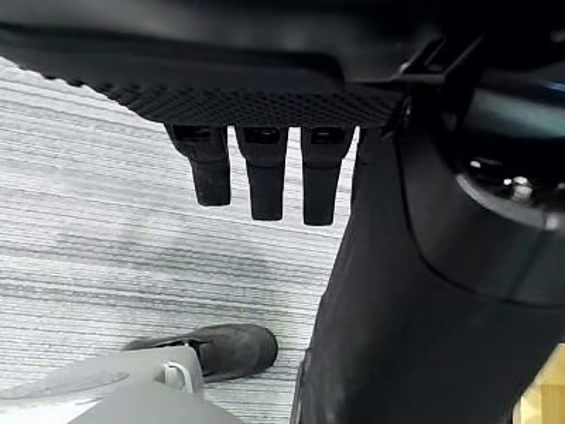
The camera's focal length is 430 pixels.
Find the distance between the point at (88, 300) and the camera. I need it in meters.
0.519
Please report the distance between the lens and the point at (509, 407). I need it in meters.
0.060
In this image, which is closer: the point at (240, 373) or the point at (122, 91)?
point at (122, 91)
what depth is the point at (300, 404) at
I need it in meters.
0.088
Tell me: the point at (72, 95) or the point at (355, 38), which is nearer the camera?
point at (355, 38)
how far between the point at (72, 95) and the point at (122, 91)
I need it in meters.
0.533
